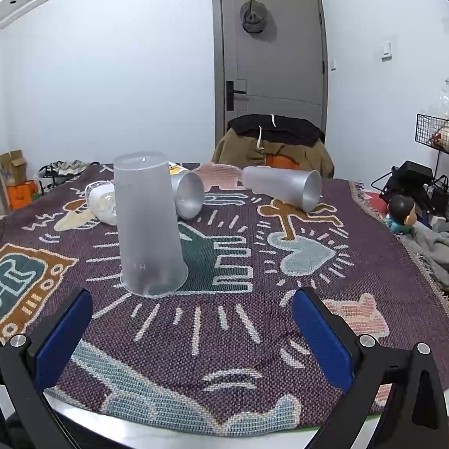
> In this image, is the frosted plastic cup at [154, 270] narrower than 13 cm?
Yep
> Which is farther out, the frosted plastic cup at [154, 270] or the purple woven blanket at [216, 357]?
The frosted plastic cup
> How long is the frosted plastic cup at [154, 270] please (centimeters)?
16.4 cm
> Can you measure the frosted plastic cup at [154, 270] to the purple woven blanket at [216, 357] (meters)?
0.115 m
